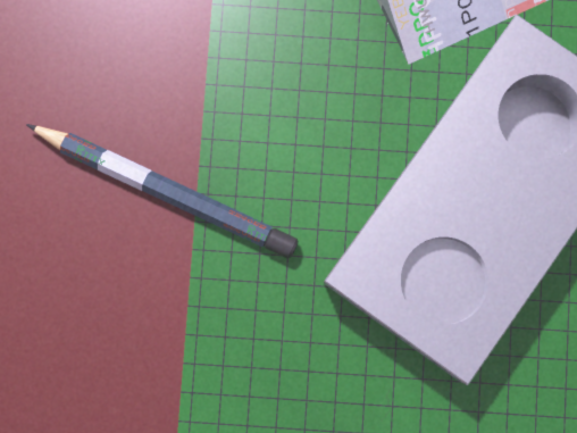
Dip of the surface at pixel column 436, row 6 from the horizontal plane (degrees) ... 36
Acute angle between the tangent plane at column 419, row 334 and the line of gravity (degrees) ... 90
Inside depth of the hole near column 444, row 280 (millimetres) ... 6
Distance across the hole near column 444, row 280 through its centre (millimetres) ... 31
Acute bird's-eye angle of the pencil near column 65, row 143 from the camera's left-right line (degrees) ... 25
